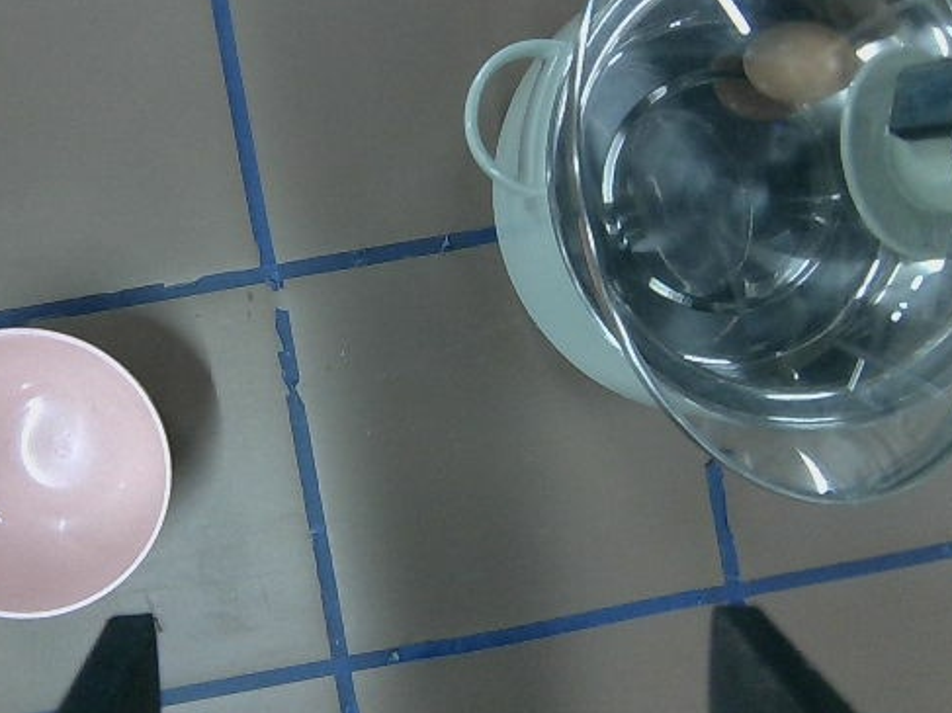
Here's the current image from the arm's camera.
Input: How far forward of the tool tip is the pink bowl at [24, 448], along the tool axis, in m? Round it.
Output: 0.35 meters
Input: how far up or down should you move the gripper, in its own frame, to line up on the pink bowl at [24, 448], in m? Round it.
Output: 0.06 meters down
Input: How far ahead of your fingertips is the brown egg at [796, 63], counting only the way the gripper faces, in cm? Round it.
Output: 28 centimeters
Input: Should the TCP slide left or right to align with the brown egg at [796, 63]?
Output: Right
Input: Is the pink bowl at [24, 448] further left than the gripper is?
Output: Yes
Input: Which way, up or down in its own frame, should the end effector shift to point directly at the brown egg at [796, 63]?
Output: Up
